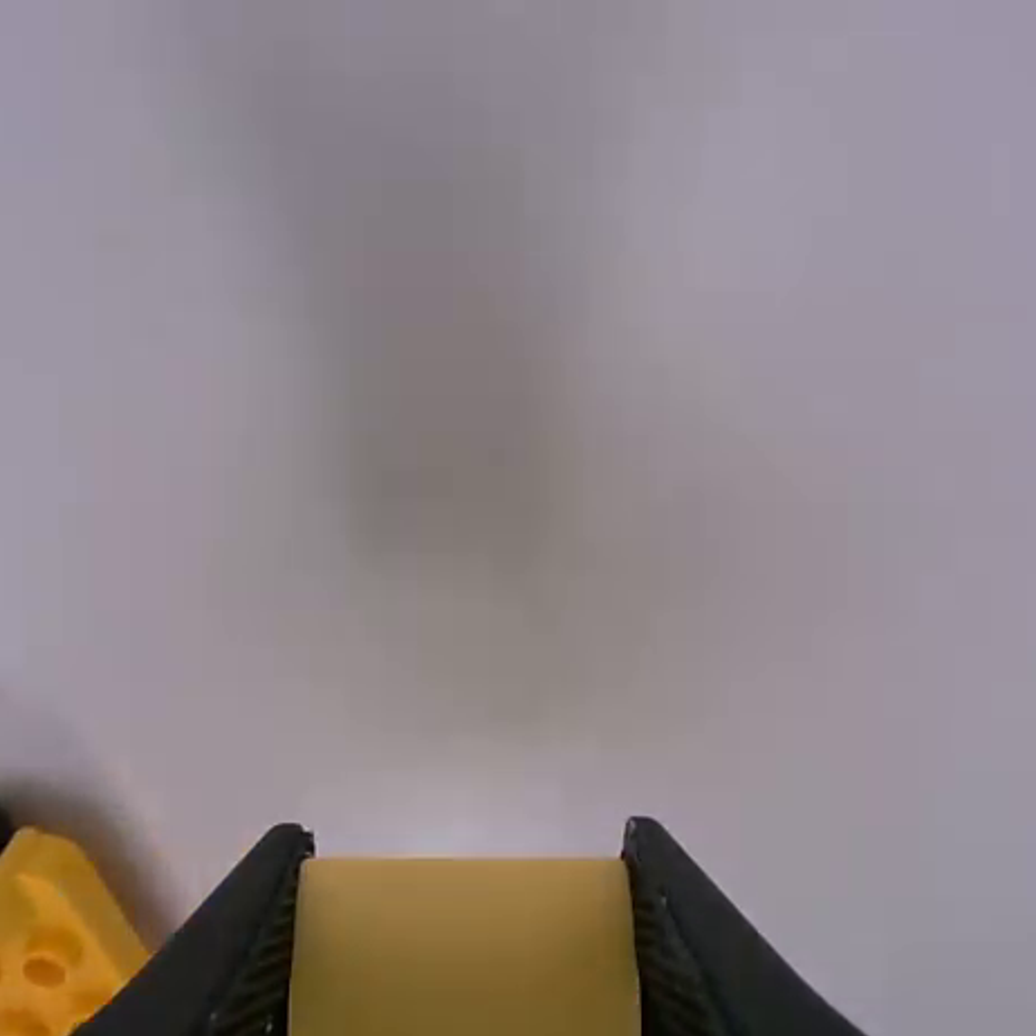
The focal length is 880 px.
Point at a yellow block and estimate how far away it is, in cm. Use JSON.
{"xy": [436, 965], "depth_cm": 7.9}
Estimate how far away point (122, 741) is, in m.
0.156
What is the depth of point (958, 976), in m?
0.183
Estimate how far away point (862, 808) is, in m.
0.164
